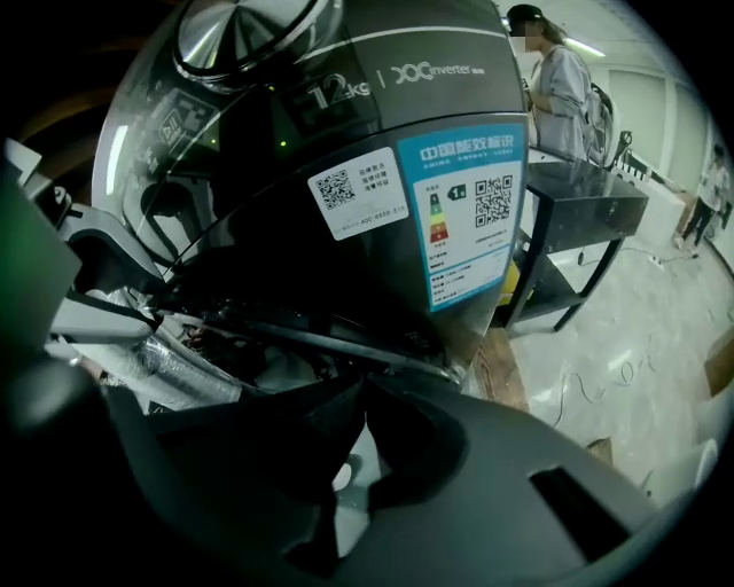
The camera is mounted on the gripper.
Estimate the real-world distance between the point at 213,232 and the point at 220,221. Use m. 0.013
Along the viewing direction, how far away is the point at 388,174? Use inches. 2.4
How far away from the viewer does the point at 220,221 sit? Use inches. 3.4
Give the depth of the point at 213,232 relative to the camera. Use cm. 9.2
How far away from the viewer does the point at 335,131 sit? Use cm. 5.1
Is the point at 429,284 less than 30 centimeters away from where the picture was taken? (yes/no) Yes.
